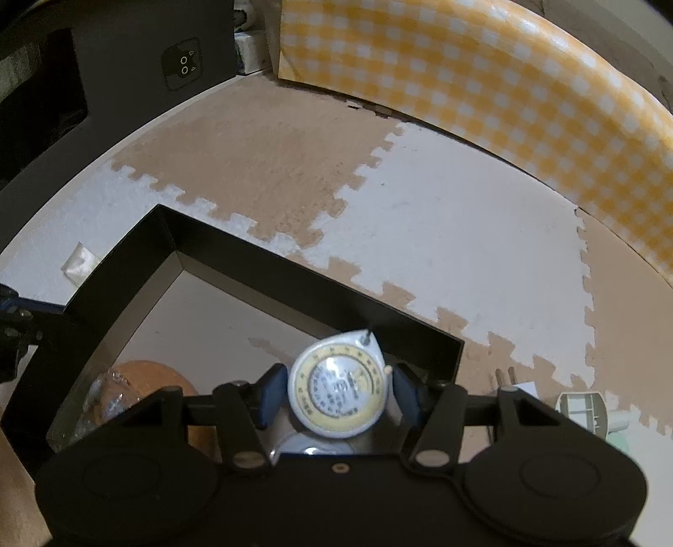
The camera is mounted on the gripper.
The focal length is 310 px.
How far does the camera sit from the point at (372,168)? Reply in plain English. Its depth is about 32.4 cm.
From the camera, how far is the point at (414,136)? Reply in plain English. About 38.0 cm.
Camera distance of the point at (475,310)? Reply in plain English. About 24.0 cm.
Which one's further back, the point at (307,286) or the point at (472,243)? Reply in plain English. It's the point at (472,243).
